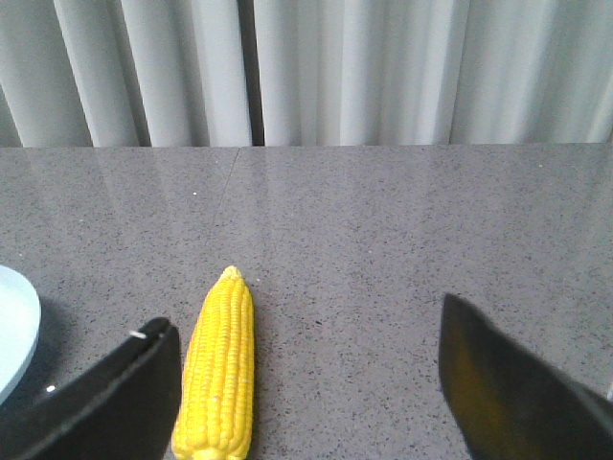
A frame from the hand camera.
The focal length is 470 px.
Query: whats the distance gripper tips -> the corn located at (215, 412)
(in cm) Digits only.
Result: 19.9
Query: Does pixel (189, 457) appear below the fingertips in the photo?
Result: yes
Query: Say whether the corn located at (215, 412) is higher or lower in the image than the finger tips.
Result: lower
